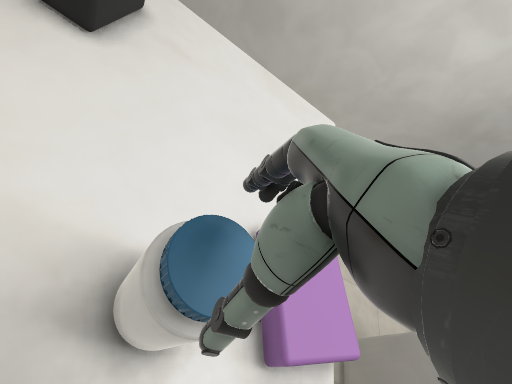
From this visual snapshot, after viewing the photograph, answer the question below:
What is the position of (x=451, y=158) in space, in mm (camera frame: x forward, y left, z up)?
(69, -53, 9)

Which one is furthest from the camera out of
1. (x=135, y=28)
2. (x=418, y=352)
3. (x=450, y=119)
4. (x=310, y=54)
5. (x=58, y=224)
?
(x=450, y=119)

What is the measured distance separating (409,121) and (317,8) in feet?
4.42

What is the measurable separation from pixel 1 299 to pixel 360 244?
0.37 metres

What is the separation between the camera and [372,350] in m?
1.29

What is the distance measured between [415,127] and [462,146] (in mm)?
525

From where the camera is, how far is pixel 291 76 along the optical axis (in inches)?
95.46

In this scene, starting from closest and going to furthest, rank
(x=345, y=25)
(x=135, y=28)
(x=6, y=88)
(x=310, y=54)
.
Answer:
(x=6, y=88) < (x=135, y=28) < (x=345, y=25) < (x=310, y=54)

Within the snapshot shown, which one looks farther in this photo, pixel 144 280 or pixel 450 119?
pixel 450 119

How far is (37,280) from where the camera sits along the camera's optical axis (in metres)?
0.29

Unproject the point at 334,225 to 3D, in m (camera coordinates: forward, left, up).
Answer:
(0.078, -0.024, -0.010)

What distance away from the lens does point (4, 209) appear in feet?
1.01

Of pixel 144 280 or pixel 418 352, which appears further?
pixel 418 352

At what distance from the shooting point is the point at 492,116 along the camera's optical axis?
2.31 m

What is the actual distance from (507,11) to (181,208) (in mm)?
2651

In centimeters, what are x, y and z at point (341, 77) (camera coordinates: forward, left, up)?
(233.8, -77.5, 103.8)

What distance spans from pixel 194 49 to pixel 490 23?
2342mm

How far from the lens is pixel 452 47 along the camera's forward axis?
2.01 m

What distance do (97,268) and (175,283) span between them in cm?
20.4

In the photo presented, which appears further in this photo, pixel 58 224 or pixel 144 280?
pixel 58 224

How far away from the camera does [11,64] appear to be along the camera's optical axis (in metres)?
0.40

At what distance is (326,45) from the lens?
2179 mm

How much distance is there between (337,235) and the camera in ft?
0.25
